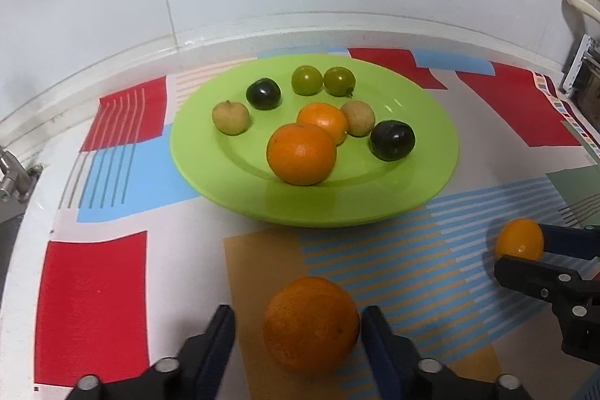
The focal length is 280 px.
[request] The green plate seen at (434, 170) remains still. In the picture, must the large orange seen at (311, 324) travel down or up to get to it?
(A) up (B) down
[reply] A
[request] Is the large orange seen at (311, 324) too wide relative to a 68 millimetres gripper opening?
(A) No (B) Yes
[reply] A
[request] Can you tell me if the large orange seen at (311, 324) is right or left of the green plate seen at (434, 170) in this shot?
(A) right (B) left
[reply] B
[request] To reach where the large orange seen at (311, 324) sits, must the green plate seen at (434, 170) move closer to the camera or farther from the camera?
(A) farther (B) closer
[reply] B
